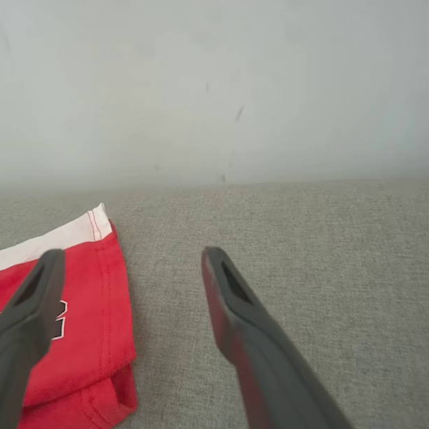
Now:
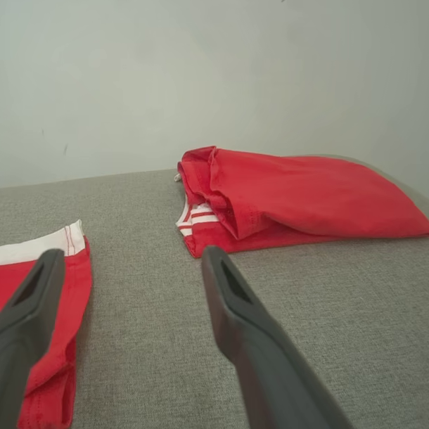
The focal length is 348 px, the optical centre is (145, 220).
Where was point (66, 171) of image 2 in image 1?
[230, 142]
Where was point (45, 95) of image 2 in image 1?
[214, 17]
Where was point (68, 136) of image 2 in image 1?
[243, 88]
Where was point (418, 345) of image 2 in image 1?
out of view
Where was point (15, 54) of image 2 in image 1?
out of view
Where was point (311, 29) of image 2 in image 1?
out of view
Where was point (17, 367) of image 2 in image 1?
on the gripper
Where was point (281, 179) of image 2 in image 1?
out of view
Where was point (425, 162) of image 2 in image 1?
out of view
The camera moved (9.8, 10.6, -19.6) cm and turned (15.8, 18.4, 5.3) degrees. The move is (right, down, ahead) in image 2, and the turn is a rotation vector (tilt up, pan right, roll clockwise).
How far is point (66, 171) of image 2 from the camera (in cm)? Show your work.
Match in image 1: (230, 142)
Lens distortion: small
Without the rotation = (230, 142) rotated by (-15.8, -18.4, -5.3) degrees = (113, 239)
Parallax in y = 239 - 171 = 68 px
Pixels from centre = 239 - 220 = 19 px
Depth = (focal length × move down - pixels from centre × move ahead) / parallax = (348 × 10.6 - 19 × (-19.6)) / 68 = (3688.8 - (-372.4)) / 68 = 4061.2 / 68 = 59.7 cm
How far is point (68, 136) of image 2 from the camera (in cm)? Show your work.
Match in image 1: (243, 88)
Lens distortion: small
Without the rotation = (243, 88) rotated by (-15.8, -18.4, -5.3) degrees = (119, 190)
Parallax in y = 190 - 136 = 54 px
Pixels from centre = 190 - 220 = -30 px
Depth = (focal length × move down - pixels from centre × move ahead) / parallax = (348 × 10.6 - (-30) × (-19.6)) / 54 = (3688.8 - 588) / 54 = 3100.8 / 54 = 57.4 cm
